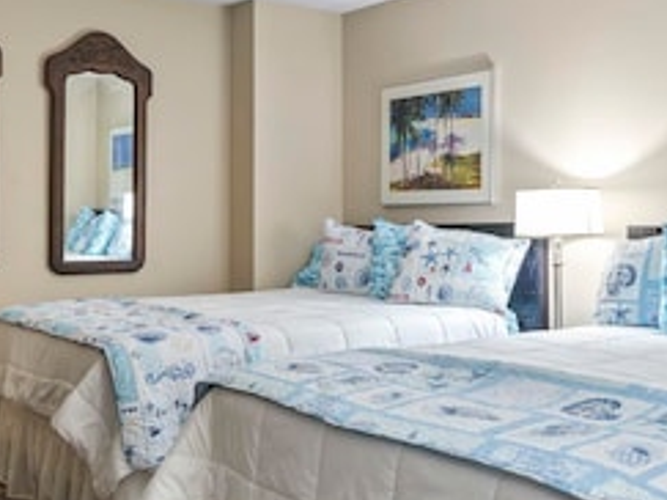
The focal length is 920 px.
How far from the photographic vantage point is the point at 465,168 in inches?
190

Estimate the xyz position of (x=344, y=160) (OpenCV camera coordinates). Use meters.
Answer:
(0.08, -0.55, 5.79)

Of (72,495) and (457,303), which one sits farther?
(457,303)

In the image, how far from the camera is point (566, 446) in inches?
63.6

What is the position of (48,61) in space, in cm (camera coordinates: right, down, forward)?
(-150, -99, 506)

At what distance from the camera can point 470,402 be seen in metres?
2.02

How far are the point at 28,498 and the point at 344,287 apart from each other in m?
1.90

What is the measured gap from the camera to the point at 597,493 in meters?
1.40

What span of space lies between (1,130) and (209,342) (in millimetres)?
2181

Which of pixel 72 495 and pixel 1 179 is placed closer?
pixel 72 495

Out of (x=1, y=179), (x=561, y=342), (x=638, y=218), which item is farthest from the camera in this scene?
(x=1, y=179)

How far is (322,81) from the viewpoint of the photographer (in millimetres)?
5747

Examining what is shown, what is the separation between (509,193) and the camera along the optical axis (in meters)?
4.63

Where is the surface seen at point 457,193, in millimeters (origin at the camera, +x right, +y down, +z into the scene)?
(661, -292, 4887)

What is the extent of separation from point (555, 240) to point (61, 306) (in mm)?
2251

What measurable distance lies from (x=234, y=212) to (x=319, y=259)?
763 mm

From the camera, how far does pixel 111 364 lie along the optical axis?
324 centimetres

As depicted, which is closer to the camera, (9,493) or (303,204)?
(9,493)

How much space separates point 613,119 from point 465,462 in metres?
2.77

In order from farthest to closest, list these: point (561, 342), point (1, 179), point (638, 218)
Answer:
point (1, 179) > point (638, 218) > point (561, 342)

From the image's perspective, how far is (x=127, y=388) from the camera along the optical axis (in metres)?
3.17

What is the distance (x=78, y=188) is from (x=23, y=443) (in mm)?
1653

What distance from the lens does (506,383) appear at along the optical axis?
7.22ft
